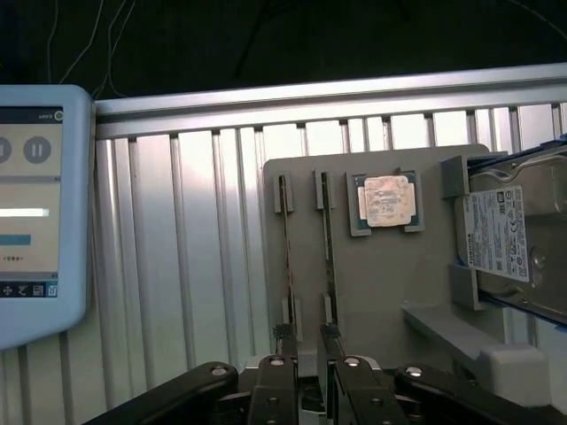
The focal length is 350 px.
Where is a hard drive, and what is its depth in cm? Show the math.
Location: (509, 235)
Opposite edges: (510, 155), (510, 305)
Size in the image = 305 - 155 = 150 px
Physical size ≈ 10.3 cm
Depth = focal length · physical size / size in the image = 350 · 10.3 / 150 = 24.0 cm
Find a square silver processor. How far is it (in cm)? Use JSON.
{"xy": [387, 200], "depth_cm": 30.2}
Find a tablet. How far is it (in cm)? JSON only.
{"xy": [35, 204], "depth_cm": 29.6}
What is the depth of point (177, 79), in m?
1.168
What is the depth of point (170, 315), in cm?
32.4
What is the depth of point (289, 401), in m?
0.082
